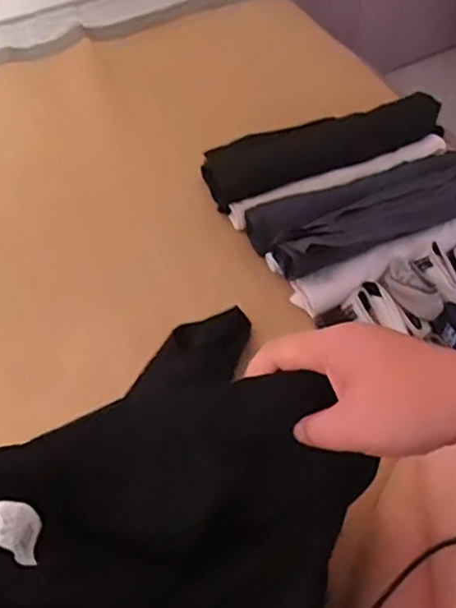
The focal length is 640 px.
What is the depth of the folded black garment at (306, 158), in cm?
90.5
